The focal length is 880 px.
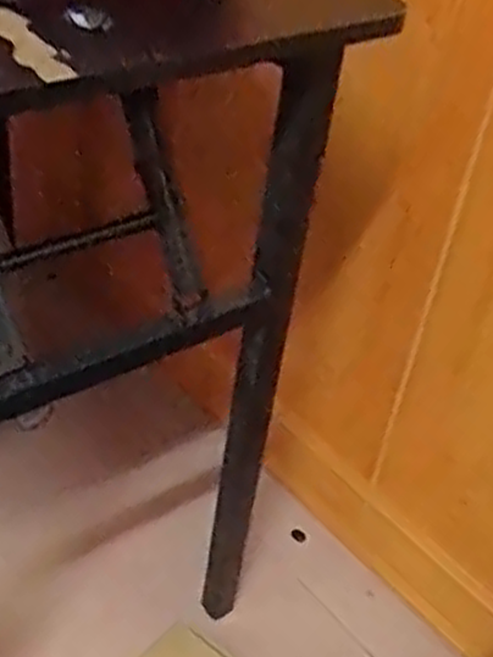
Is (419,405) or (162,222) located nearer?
(162,222)

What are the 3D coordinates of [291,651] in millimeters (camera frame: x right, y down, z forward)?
(58, 420, 1115)

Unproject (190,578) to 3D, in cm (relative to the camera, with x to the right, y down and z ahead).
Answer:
(-7.3, 32.8, 112.7)

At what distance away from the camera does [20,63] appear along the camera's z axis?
20.32 inches

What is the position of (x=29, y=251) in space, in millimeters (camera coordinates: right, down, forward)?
(-161, -56, 653)

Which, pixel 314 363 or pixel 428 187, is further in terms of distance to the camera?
pixel 314 363

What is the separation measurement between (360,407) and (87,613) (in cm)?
43.5

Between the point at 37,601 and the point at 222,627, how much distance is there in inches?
9.40

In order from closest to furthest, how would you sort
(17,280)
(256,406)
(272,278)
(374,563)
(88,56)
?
(88,56) < (17,280) < (272,278) < (256,406) < (374,563)

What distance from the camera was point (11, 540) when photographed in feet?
3.723

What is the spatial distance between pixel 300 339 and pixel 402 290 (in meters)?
0.157

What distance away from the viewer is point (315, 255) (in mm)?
1046

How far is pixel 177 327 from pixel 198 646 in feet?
1.365

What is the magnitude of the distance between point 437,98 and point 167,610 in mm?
690

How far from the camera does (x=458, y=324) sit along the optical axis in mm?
924

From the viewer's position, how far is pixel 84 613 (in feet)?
3.571

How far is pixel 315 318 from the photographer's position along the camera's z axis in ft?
3.593

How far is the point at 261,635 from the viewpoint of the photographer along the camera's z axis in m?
1.122

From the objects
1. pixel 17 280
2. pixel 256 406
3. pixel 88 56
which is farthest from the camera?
pixel 256 406

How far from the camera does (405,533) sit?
111.4 centimetres

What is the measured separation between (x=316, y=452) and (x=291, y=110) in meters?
0.587

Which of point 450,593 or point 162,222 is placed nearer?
point 162,222

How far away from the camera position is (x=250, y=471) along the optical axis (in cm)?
95.3
